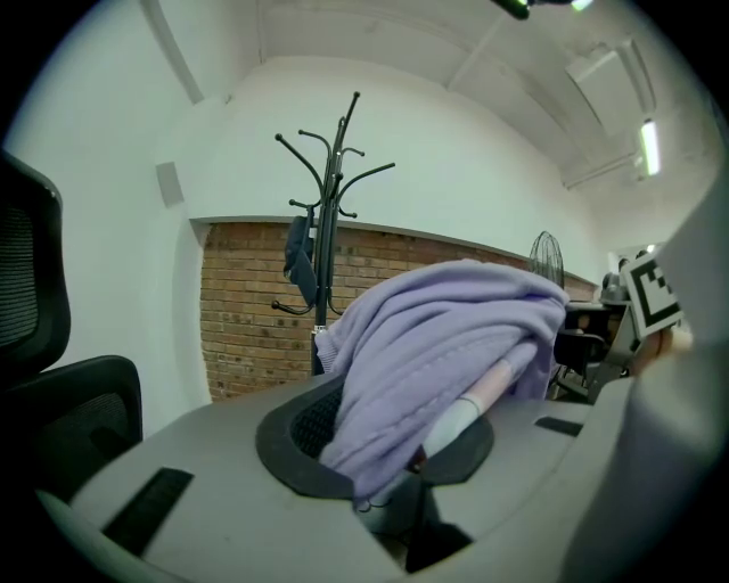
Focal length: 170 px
Prompt: What's the 3D distance point column 261, row 282 to point column 281, row 172? Measure in inches. Digits only.
Response: 22.4

Prompt: what is distance of point column 261, row 282 to the camera
Measure in inches. Digits only.
Response: 32.3

Prompt: What's the z-distance of point column 383, row 200 from the camera? Measure in inches. Digits only.
Response: 31.5

Prompt: Need the closer of point column 437, row 175 and point column 281, row 172 to the camera.
Response: point column 281, row 172

